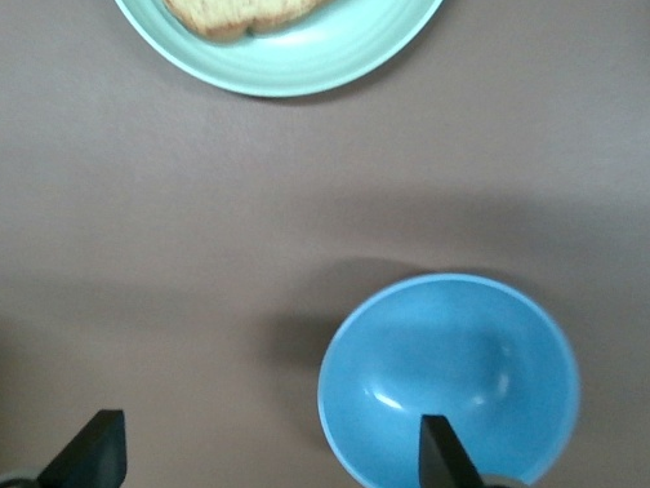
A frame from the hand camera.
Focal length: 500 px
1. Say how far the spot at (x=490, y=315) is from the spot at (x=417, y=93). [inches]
Approx. 5.4 inches
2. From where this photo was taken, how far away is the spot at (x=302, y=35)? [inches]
Approx. 11.1 inches
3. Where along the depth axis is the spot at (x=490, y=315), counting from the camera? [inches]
Approx. 11.7 inches
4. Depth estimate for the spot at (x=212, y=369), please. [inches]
Approx. 12.6 inches
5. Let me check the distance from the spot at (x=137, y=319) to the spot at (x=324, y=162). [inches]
Approx. 6.1 inches
